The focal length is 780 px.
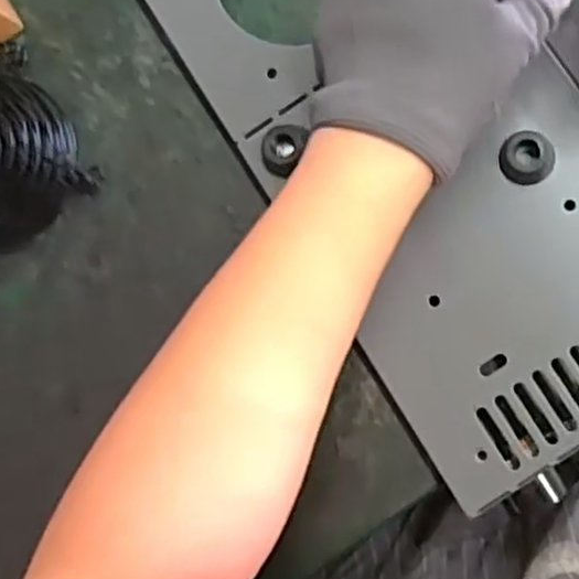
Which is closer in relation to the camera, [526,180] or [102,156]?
[526,180]

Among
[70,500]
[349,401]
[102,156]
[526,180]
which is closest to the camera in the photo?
[70,500]

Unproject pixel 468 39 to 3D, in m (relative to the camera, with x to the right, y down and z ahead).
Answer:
(0.068, -0.097, 0.285)

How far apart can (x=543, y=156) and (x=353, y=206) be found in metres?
0.103

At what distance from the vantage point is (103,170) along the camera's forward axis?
419 mm

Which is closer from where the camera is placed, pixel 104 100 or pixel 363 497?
pixel 363 497

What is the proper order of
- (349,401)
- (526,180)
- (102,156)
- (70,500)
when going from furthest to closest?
(102,156)
(349,401)
(526,180)
(70,500)

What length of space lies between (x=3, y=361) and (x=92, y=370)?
0.157 feet

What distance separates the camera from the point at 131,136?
41.7cm

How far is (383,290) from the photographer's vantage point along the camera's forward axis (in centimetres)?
35.8

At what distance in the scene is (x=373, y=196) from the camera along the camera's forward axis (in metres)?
0.285

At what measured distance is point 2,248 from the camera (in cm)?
42.9

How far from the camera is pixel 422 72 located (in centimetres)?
28.0

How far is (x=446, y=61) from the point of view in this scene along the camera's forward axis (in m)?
0.282

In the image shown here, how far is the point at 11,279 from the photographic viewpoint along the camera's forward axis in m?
0.429

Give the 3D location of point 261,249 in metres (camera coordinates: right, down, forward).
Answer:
(-0.009, -0.016, 0.300)

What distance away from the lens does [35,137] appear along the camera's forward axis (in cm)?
42.5

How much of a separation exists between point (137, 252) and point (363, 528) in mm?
177

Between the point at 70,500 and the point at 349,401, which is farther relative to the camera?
the point at 349,401

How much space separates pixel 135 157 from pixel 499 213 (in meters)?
0.191

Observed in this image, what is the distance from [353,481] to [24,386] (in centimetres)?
17.6

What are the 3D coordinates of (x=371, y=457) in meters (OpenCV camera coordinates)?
(0.039, 0.077, 0.370)

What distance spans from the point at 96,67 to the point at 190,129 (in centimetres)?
6.3
